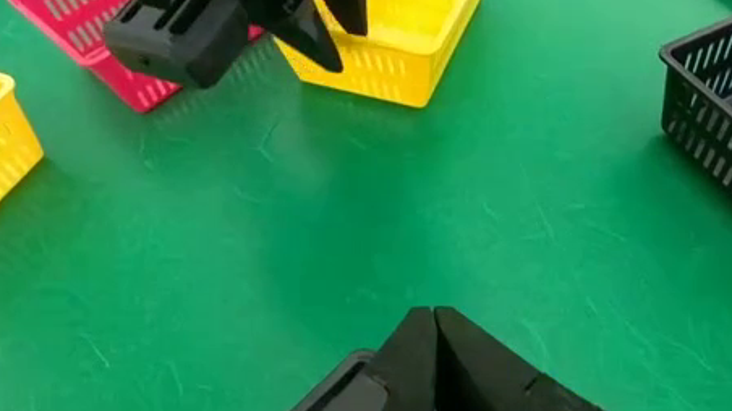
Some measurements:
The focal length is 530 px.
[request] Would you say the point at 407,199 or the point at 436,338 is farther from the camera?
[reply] My answer is the point at 407,199.
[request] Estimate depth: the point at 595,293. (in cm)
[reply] Approximately 25.0 cm.
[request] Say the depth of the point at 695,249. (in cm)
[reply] Close to 25.7 cm.
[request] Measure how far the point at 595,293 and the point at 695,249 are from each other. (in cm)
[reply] 5.8 cm or so.
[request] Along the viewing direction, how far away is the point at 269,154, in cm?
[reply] 32.2 cm, roughly.
